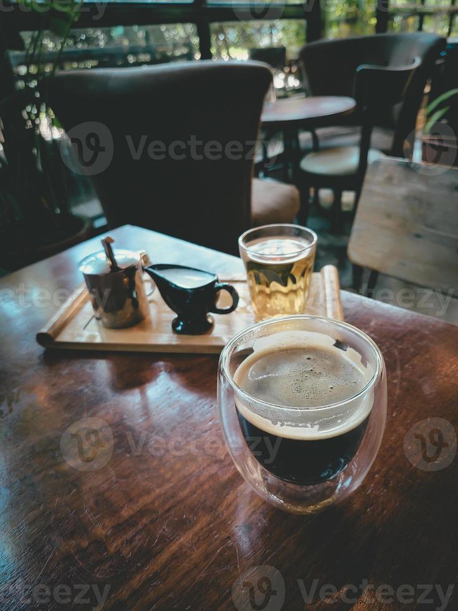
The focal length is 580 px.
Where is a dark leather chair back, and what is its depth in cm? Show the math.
Position in the image: (185, 138)
Edges: (78, 70), (248, 203)
Span in the image = sqrt((248 - 78)**2 + (203 - 70)**2) = 216 px
Actual span ~ 42.4 cm
Depth = focal length * actual span / span in the image = 580 * 42.4 / 216 = 113.9 cm
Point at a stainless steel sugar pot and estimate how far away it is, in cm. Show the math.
Position in the image: (116, 285)
Edges: (103, 239), (127, 326)
Span in the image = sqrt((127 - 103)**2 + (326 - 239)**2) = 90 px
Actual span ~ 8.5 cm
Depth = focal length * actual span / span in the image = 580 * 8.5 / 90 = 54.8 cm
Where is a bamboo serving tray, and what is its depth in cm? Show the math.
Position in the image: (161, 317)
Edges: (37, 340), (338, 300)
Span in the image = sqrt((338 - 37)**2 + (340 - 300)**2) = 304 px
Actual span ~ 29.0 cm
Depth = focal length * actual span / span in the image = 580 * 29.0 / 304 = 55.3 cm
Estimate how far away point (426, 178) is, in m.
0.755
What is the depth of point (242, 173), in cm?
114.3
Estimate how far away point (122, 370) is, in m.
0.509
